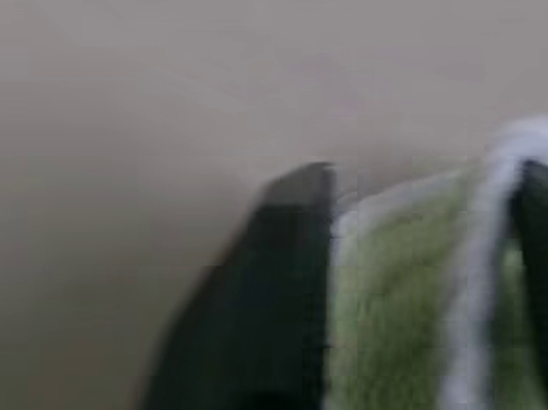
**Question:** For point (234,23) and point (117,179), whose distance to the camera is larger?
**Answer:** point (234,23)

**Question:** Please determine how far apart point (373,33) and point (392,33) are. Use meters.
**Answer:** approximately 0.007 meters

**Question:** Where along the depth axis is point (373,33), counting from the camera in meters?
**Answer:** approximately 0.184 meters

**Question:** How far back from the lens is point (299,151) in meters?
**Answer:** approximately 0.148 meters

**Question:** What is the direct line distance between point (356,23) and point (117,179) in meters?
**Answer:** approximately 0.088 meters

